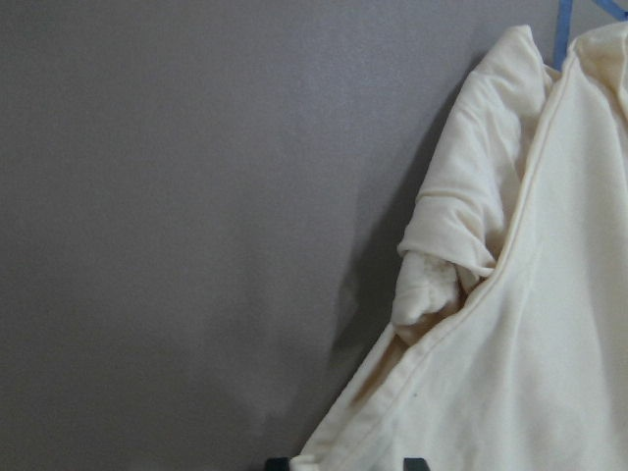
What's the depth of the spot at pixel x=124, y=369 in this frame?
Answer:
Approximately 13.7 centimetres
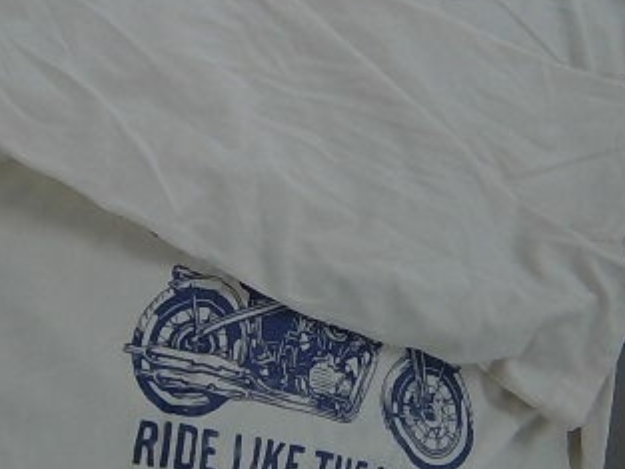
What's the depth of the spot at pixel x=584, y=416 in this frame?
Answer:
Approximately 47.0 centimetres
